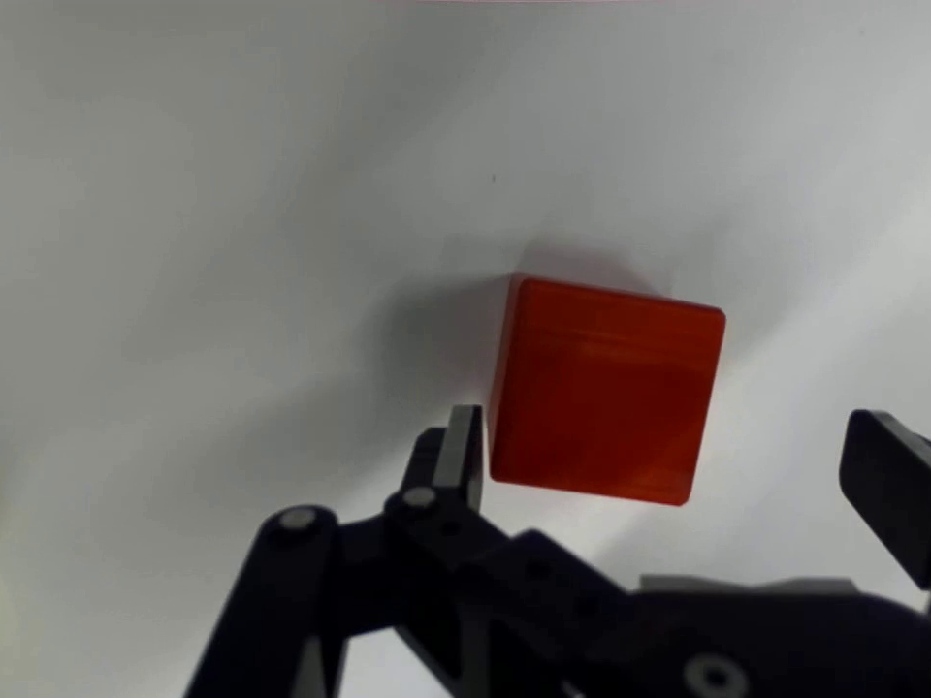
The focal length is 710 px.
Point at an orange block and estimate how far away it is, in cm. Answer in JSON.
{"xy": [606, 360], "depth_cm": 17.6}
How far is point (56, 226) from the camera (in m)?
0.198
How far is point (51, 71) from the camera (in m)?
0.192
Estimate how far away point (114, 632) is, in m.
0.219
